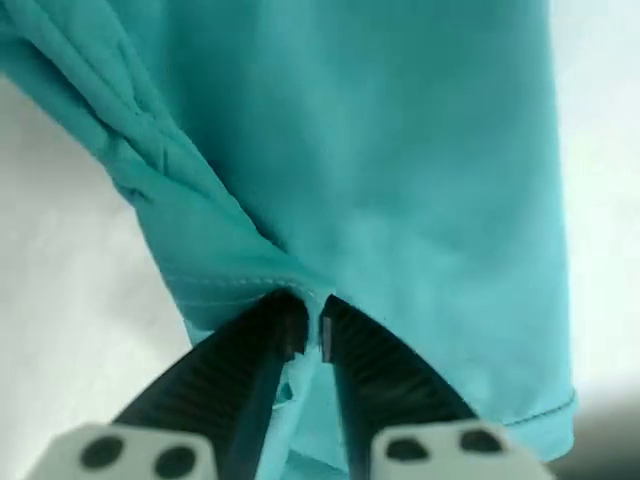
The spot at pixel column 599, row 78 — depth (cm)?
Approximately 12.8 centimeters.
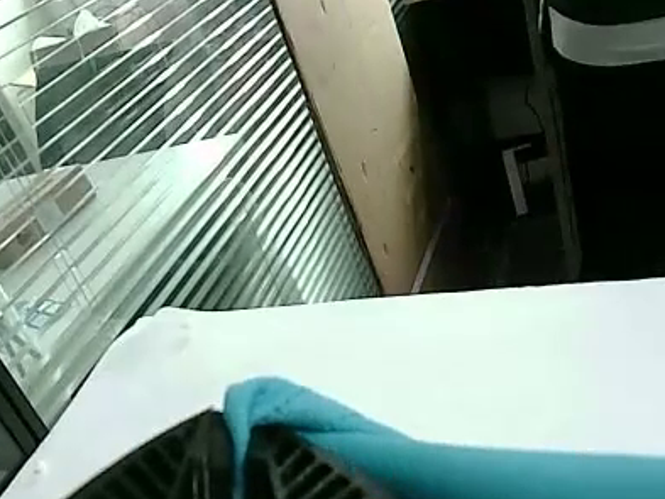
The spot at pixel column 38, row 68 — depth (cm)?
Approximately 89.4 centimeters.
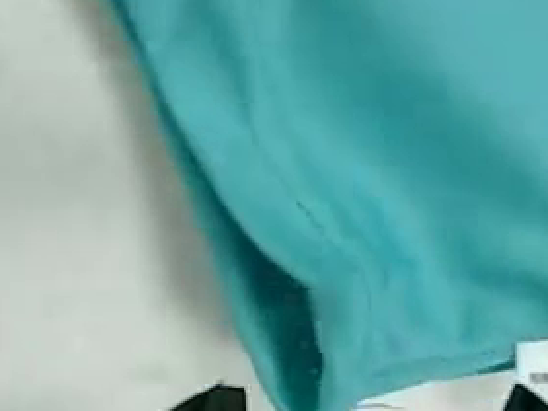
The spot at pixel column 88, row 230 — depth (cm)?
Approximately 17.7 centimeters.
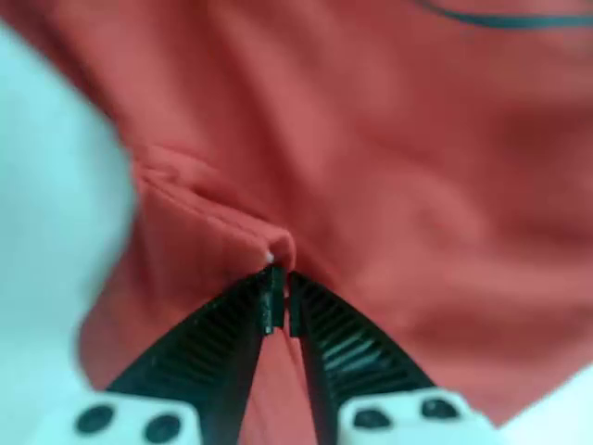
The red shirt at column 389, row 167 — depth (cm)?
Approximately 13.0 centimeters.
